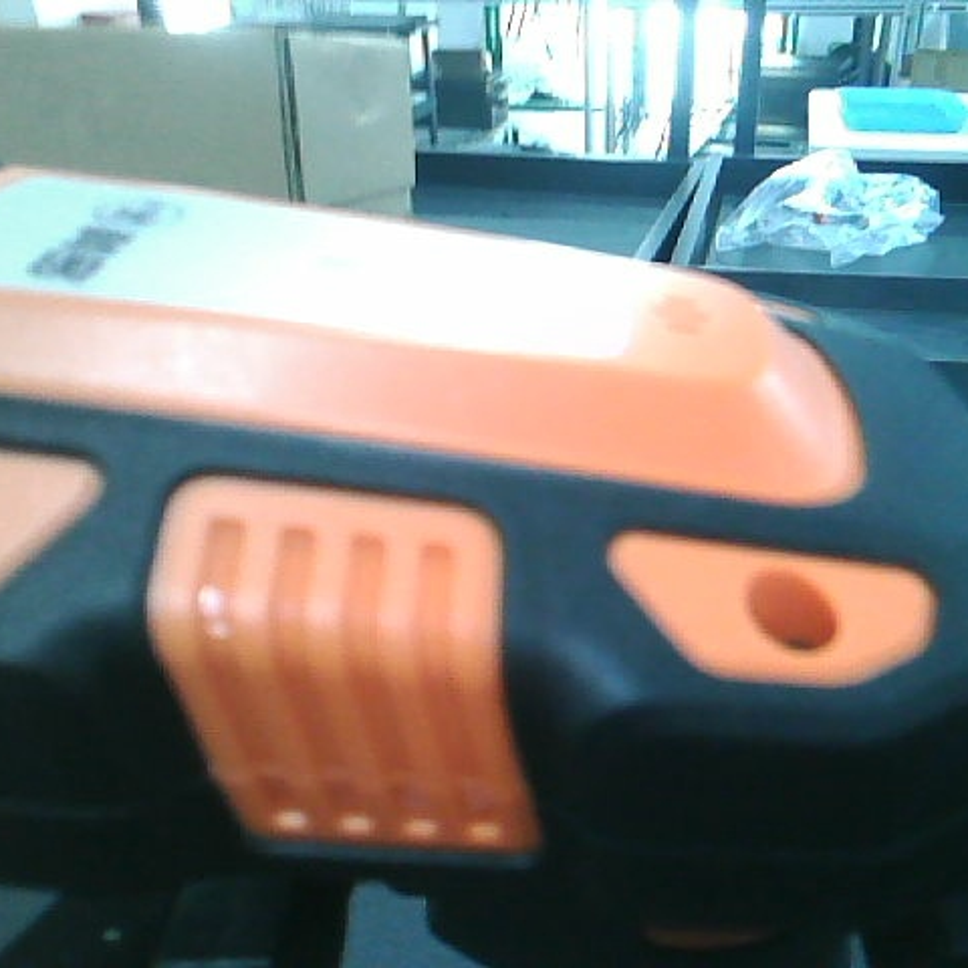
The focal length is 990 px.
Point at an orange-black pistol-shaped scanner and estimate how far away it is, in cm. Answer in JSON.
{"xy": [452, 585], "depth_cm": 5.7}
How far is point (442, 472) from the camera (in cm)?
6.1
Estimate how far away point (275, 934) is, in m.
0.085
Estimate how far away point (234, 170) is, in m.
0.843
